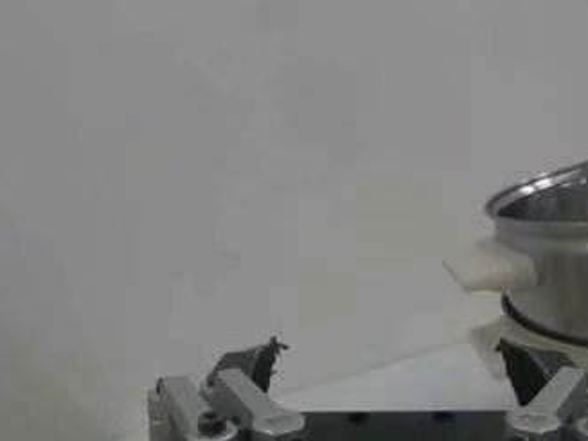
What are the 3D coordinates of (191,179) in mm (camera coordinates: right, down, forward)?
(-114, -47, 689)

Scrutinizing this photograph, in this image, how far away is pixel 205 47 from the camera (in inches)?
26.54

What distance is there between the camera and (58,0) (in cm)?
66.1

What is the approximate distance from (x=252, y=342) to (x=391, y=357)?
17.0cm

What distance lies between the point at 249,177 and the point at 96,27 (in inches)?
8.97

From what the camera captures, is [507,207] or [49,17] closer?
[507,207]

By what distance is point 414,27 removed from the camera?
68.7 cm

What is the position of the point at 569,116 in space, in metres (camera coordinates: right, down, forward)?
(0.346, -0.131, 0.714)

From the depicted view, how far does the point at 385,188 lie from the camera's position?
70.4 cm

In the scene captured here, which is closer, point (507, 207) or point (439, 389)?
point (507, 207)

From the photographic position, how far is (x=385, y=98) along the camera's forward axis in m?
0.693

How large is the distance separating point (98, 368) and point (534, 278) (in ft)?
1.753

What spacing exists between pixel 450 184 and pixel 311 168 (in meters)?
0.170

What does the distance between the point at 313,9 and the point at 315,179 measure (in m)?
0.192

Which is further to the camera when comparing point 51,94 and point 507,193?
point 51,94

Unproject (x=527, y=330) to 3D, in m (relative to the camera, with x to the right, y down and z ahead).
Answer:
(0.150, 0.070, 0.366)

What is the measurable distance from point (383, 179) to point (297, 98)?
13.8cm

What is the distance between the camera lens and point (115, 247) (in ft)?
2.277

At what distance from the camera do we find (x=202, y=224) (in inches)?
27.39

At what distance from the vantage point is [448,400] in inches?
23.79

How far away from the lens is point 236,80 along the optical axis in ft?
2.231
